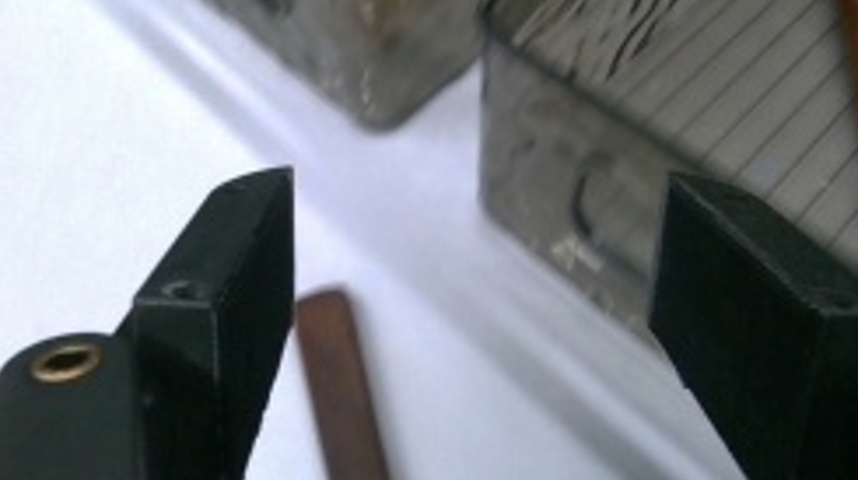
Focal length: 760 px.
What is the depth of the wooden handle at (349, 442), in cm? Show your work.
True size ≈ 1.6 cm
Opposite edges: (320, 449), (381, 435)
Apparent size = sqrt((381 - 320)^2 + (449 - 435)^2) = 63 px
Distance from the camera = focal length * true size / apparent size = 760 * 1.6 / 63 = 19.3 cm
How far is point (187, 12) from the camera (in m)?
0.284
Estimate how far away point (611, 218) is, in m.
0.169
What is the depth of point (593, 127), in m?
0.152
